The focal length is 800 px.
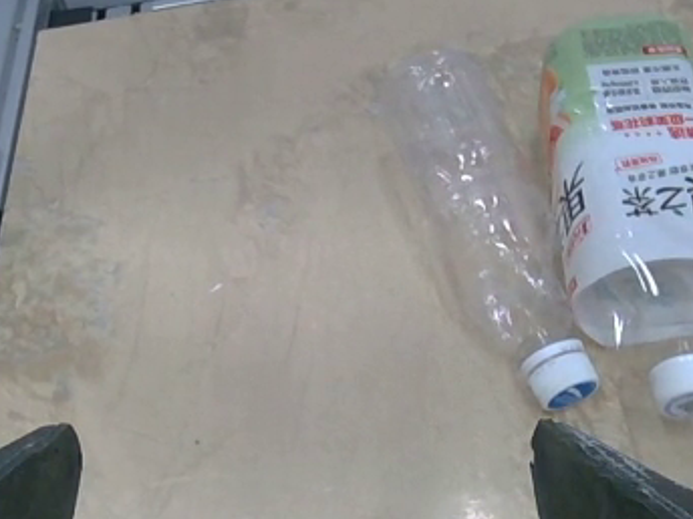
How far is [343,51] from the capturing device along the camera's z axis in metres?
0.58

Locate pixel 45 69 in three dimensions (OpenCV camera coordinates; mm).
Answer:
(-229, -144, 607)

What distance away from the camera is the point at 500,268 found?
39.7 cm

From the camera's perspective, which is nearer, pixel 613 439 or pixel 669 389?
pixel 669 389

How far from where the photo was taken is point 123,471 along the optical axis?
1.273 feet

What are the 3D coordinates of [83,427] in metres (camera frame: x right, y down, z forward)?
(-0.139, 0.089, 0.406)

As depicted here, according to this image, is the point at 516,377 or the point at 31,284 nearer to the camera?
the point at 516,377

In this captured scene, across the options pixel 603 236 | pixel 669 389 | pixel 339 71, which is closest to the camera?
pixel 669 389

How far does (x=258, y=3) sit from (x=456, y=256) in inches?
12.44

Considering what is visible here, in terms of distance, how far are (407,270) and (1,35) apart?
404 millimetres

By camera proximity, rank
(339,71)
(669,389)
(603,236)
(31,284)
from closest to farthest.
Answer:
(669,389) → (603,236) → (31,284) → (339,71)

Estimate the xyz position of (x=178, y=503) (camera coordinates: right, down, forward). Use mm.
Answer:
(-82, 119, 374)

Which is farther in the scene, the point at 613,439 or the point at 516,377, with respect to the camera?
the point at 516,377

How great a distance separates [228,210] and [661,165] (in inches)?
9.76

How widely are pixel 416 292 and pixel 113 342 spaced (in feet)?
0.56

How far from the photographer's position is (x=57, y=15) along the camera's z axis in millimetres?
672

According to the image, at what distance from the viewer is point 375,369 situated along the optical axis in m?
0.41

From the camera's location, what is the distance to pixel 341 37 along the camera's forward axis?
0.59 meters

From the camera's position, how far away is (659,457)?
0.37 m

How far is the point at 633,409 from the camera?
38.7cm

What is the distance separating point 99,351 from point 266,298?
9.9 centimetres

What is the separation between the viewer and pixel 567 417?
387 mm

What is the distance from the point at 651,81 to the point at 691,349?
0.14m
